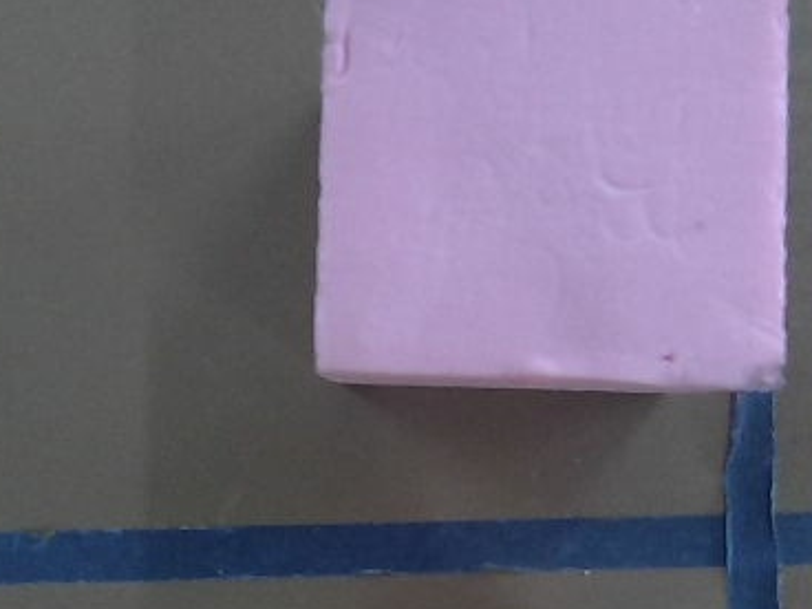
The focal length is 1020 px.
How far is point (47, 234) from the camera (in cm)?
19.4
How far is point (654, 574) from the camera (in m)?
0.190
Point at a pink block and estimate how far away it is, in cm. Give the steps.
Location: (554, 111)
Opposite edges: (323, 157), (785, 167)
Apparent size = sqrt((785 - 323)^2 + (167 - 157)^2) = 462 px
Physical size ≈ 6.1 cm
Depth = focal length * physical size / apparent size = 1020 * 6.1 / 462 = 13.5 cm
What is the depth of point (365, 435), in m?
0.192
